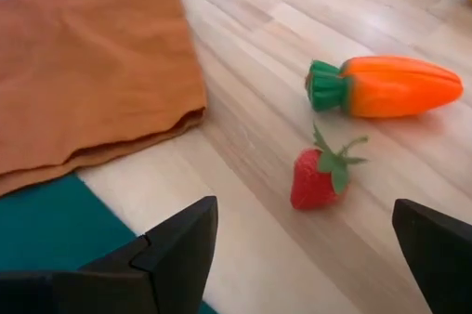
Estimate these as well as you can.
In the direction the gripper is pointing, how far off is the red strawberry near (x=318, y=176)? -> Around 46 mm to go.
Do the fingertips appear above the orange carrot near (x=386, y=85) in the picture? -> No.
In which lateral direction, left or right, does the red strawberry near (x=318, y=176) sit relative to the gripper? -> Right, no doubt.
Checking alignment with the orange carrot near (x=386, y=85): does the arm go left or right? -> The orange carrot near (x=386, y=85)? right.
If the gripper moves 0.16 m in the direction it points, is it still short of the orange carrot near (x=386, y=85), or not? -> No.
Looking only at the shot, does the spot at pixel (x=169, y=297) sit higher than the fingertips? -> No.
